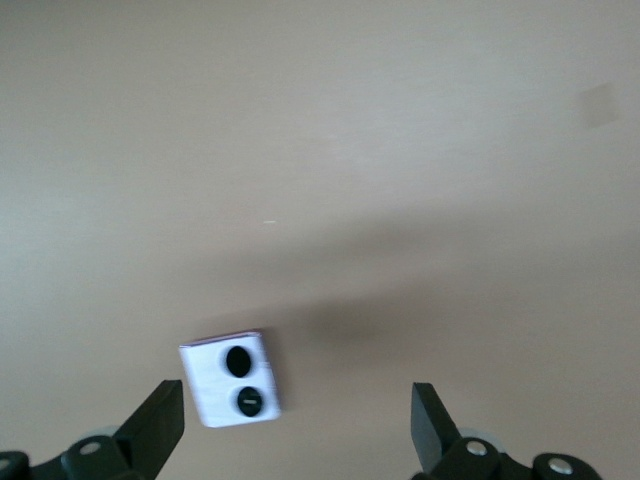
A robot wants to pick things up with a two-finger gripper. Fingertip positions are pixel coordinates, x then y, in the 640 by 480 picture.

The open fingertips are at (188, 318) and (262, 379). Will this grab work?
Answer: No

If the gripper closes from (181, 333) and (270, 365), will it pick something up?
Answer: No

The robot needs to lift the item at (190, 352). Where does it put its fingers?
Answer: [[198, 407], [284, 390]]

